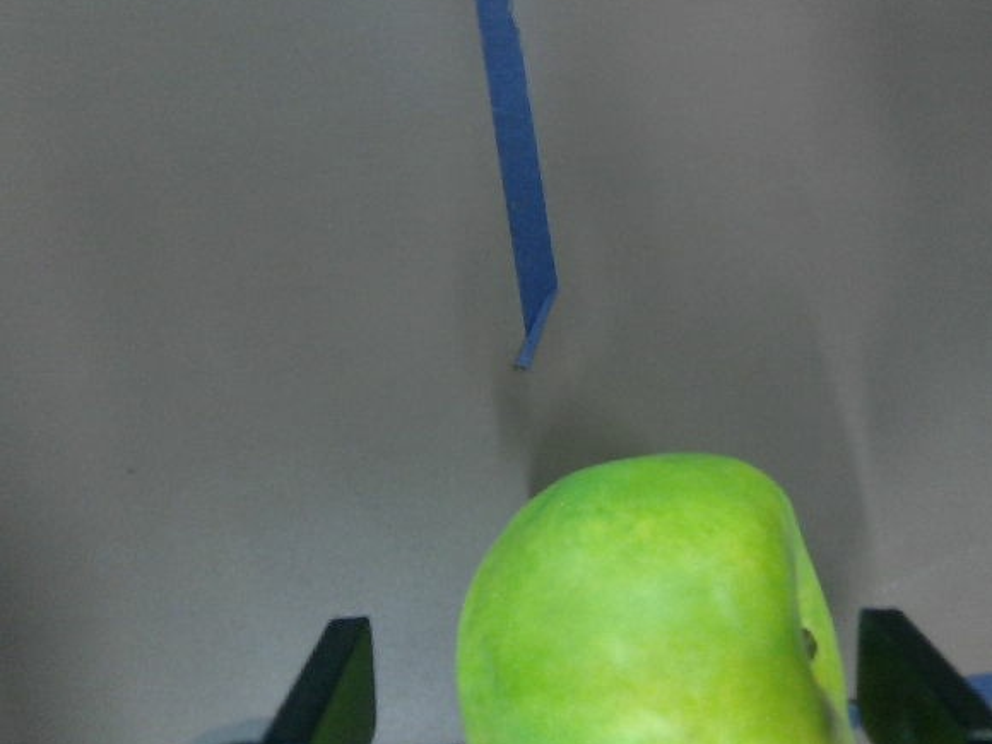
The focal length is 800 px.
distance from fingertips to the green apple - 2.4 centimetres
